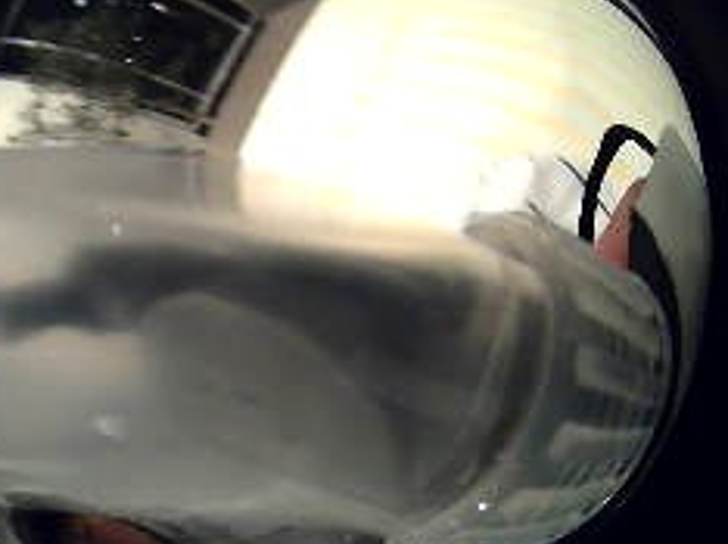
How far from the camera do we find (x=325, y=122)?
1.368 feet

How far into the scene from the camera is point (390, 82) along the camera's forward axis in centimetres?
34.3

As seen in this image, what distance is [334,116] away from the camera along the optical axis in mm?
405

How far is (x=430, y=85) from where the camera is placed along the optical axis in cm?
30.5

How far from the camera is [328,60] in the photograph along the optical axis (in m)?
0.428

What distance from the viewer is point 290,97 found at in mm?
488

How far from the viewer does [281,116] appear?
1.640 ft

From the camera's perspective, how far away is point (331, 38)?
0.428 meters

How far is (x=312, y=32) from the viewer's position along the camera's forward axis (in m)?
0.471

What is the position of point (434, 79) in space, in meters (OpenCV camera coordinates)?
(0.126, -0.286, 0.302)

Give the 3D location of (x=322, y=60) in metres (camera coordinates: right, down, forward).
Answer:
(-0.069, -0.504, 0.439)

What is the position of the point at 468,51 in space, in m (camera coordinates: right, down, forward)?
(0.187, -0.324, 0.272)
